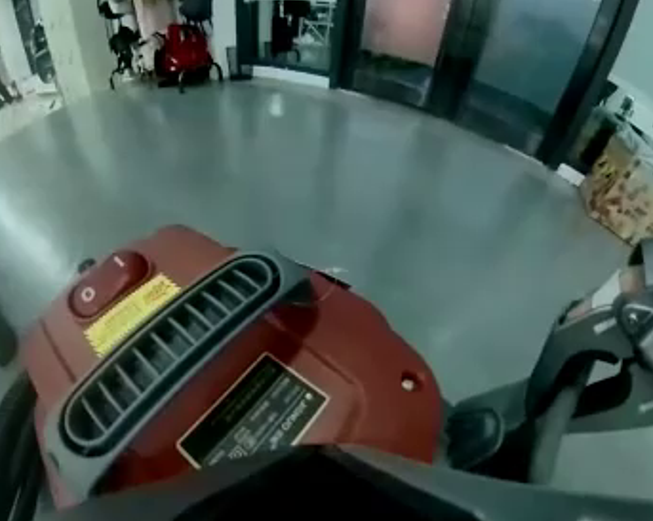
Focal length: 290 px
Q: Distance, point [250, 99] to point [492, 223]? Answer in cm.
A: Around 155 centimeters.
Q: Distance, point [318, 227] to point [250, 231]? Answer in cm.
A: Around 21 centimeters.
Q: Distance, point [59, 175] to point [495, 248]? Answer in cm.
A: Around 187 centimeters.
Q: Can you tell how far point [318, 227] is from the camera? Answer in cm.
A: Around 87 centimeters.
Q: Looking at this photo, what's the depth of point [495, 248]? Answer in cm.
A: Around 89 centimeters.
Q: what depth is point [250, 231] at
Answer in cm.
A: Around 84 centimeters.
